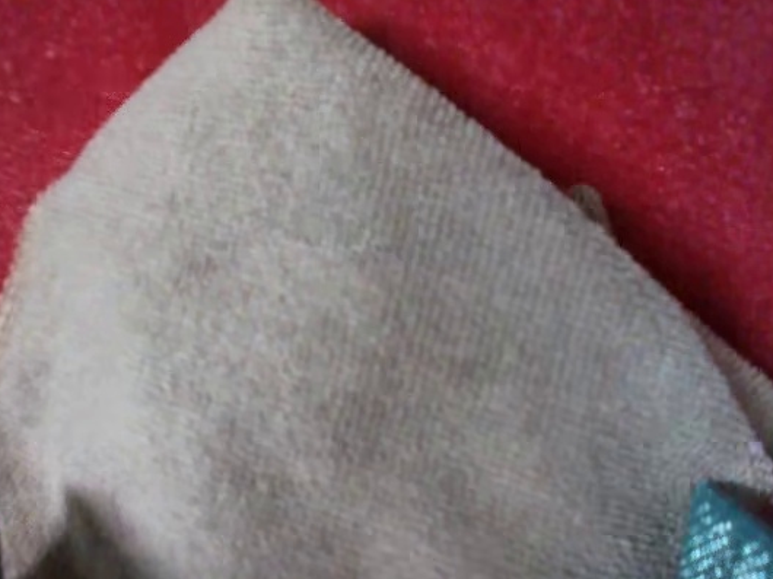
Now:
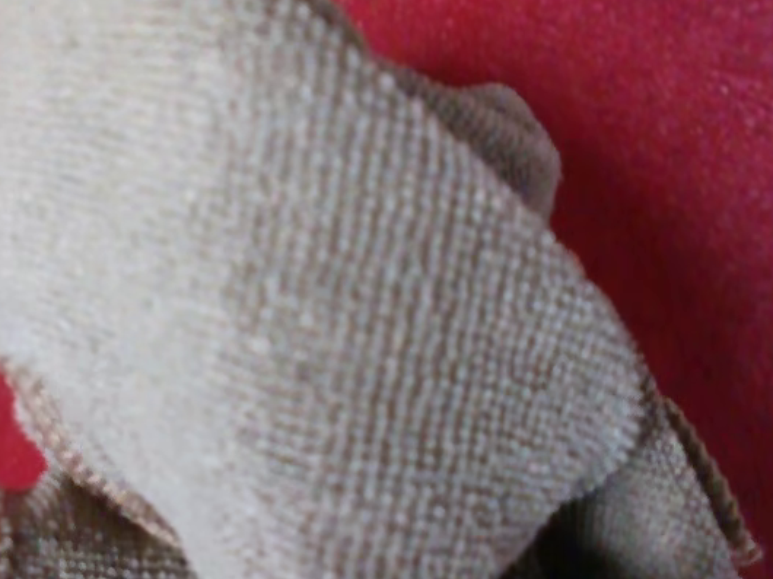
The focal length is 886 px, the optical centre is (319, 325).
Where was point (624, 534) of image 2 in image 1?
moved
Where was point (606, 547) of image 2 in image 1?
moved
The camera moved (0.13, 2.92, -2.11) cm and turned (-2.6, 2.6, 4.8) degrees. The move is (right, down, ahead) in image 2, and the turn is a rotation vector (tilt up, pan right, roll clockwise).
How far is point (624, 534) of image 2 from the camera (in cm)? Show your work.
Same point in image 1: it moved, so can't triangulate
Estimated depth ≈ 10.0 cm
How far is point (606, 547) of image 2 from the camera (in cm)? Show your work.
Same point in image 1: it moved, so can't triangulate
Estimated depth ≈ 10.1 cm
